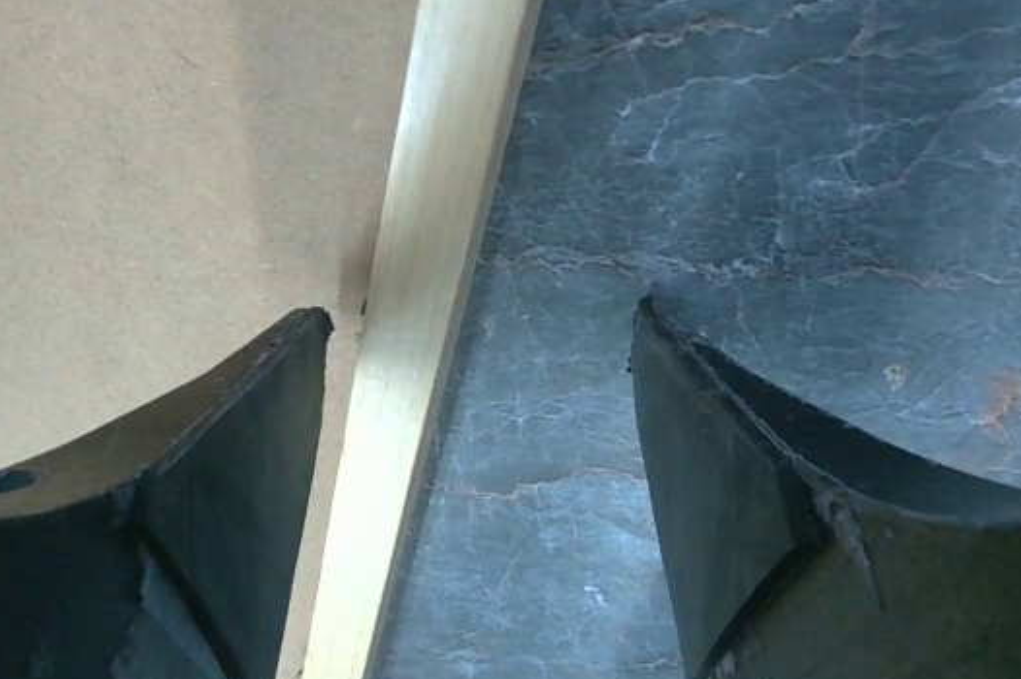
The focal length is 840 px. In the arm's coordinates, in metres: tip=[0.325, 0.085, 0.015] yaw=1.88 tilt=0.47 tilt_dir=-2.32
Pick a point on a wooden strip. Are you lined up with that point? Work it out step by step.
Wooden strip: at (453, 105)
Where the gripper would land: (491, 294)
Gap right in the picture ≈ -0.004 m
Gap up in the picture ≈ 0.039 m
Picture right, in the arm's axes = (cos(yaw), sin(yaw)) = (cos(1.88), sin(1.88)) = (-0.304, 0.953)
Picture up, in the arm's axes = (-sin(yaw), cos(yaw)) = (-0.953, -0.304)
Move = gap right · picture right + gap up · picture up = -0.004 · (-0.304, 0.953) + 0.039 · (-0.953, -0.304) = (-0.036, -0.016) m
New position = tip + move = (0.325, 0.085) + (-0.036, -0.016) = (0.289, 0.069) m
Length of the move = √((-0.036)² + (-0.016)²) = 0.039 m
Lined up (within 0.02 m)? 0.039 ≥ 0.02, so no
